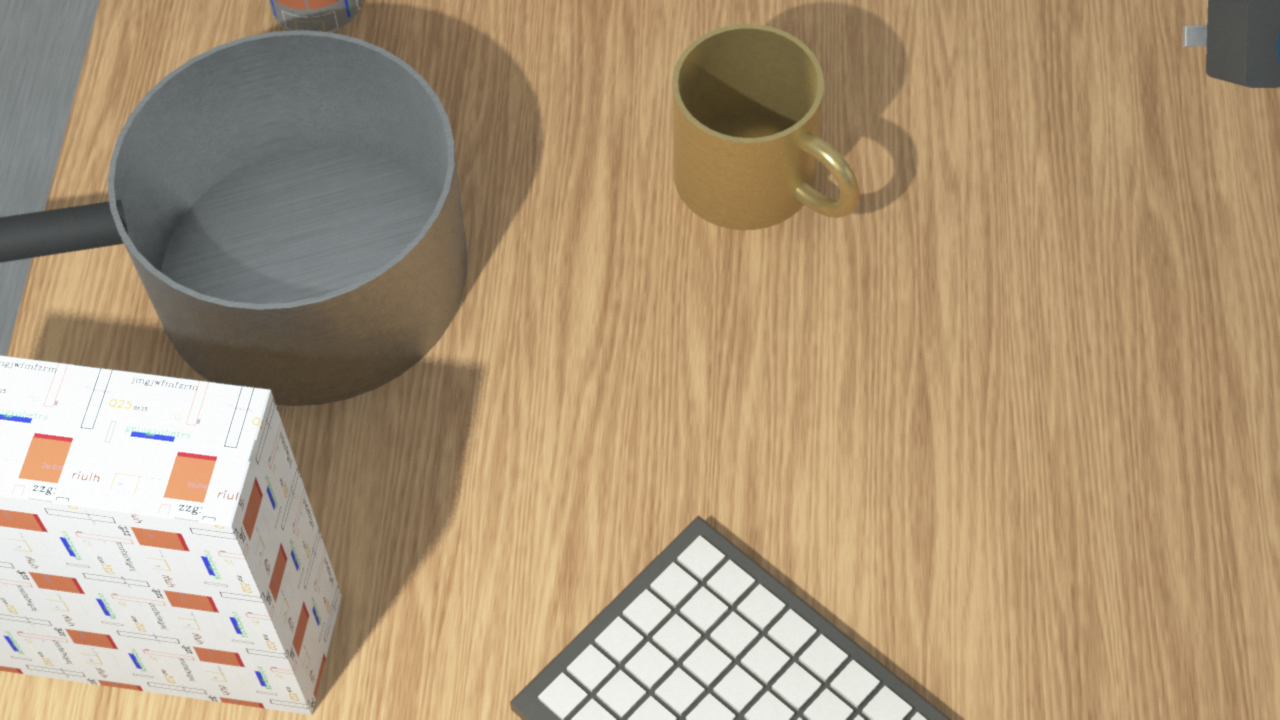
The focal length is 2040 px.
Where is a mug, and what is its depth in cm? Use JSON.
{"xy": [753, 103], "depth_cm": 111.6}
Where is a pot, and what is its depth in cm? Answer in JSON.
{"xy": [283, 215], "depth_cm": 109.6}
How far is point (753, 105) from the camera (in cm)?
111.7
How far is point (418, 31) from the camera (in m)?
1.166
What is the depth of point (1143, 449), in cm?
101.6
